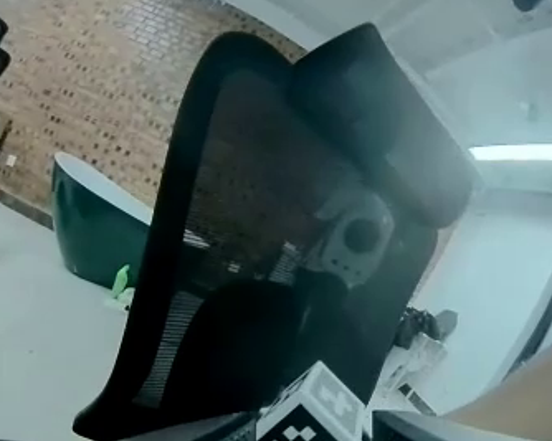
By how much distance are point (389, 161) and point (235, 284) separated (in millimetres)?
289

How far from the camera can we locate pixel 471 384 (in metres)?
1.58

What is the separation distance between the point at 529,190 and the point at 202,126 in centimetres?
339.7

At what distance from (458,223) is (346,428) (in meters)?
3.51

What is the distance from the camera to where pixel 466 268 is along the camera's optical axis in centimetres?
235.3

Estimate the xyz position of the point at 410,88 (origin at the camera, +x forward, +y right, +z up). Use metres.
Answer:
(0.360, 0.199, 0.220)

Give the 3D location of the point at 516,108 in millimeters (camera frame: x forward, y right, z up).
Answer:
(1662, 2028, 1182)

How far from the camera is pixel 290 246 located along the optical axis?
12.84 inches

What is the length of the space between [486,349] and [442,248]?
4.672 feet

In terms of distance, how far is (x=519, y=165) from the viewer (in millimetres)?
2033

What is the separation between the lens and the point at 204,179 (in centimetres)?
28.2

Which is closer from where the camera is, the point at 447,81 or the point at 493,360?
the point at 493,360

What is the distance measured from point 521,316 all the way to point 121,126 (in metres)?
3.94

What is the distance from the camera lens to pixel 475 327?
1.88 m

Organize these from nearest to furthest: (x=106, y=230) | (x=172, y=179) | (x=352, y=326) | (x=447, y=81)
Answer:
(x=172, y=179)
(x=352, y=326)
(x=106, y=230)
(x=447, y=81)

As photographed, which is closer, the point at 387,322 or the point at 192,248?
the point at 192,248

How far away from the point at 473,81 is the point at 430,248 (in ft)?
7.93

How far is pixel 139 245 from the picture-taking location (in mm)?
1603

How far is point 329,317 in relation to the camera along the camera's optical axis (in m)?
0.34

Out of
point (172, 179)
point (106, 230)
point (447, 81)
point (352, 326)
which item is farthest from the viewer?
point (447, 81)

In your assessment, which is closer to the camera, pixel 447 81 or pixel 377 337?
pixel 377 337

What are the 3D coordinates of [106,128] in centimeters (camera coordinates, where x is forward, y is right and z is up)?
(205.2, -144.2, 85.5)

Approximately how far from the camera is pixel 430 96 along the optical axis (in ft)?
6.89
